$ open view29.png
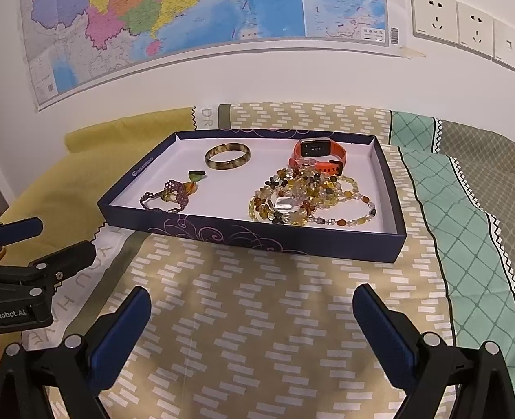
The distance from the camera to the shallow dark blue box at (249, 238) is 20.0 cm.
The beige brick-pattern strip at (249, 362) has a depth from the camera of 13.4 cm.
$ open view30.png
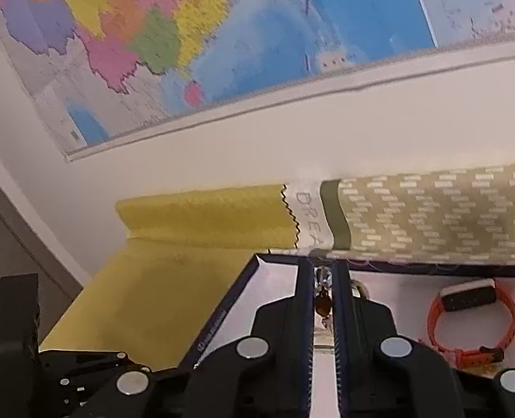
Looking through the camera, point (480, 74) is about 24.9 cm away.
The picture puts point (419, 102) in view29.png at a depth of 33.1 cm.
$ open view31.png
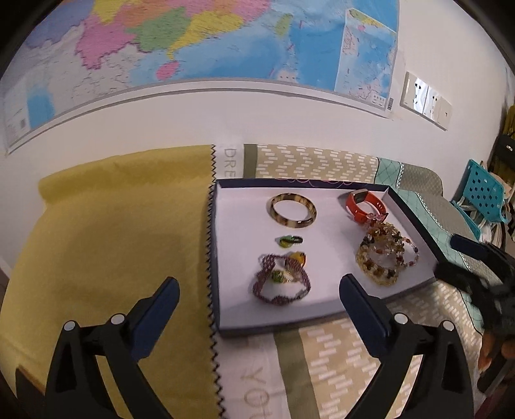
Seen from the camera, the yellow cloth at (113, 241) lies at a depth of 19.3 cm.
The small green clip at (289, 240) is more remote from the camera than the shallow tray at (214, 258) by 4.0 cm.
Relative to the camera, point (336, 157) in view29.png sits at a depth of 31.1 cm.
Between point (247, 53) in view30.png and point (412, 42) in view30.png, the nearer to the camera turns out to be point (412, 42) in view30.png.
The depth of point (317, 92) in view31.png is 27.3 cm.
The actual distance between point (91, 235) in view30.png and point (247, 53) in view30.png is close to 90.7 cm.
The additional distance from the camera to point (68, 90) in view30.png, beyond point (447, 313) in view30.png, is 34.1 cm.
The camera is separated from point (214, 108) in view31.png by 26.9 cm.
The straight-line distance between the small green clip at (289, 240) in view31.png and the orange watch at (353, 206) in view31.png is 12.2 cm.
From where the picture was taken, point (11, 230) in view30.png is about 132.3 cm away.
